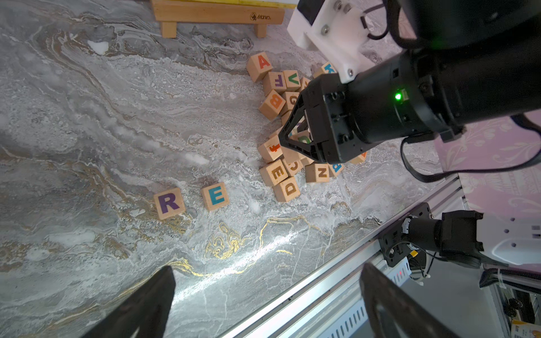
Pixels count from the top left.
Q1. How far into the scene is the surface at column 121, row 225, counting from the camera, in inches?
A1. 9.0 inches.

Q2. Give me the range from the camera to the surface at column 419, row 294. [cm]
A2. 43.6 centimetres.

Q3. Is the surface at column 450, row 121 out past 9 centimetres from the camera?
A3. Yes.

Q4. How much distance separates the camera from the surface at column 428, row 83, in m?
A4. 0.109 metres.

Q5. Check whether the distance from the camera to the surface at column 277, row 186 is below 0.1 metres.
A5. No.

